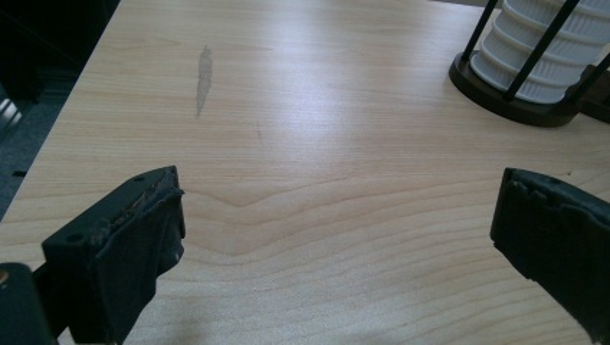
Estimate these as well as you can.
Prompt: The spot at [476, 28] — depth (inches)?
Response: Around 10.6 in.

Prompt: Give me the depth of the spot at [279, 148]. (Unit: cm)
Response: I'd say 17.6 cm.

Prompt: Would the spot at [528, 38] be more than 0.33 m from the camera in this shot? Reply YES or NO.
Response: NO.

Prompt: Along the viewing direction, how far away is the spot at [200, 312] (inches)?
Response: Roughly 4.3 in.

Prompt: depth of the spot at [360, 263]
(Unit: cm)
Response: That's 13.4 cm.

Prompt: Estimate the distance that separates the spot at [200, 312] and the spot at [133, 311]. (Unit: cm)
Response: Around 4.9 cm.

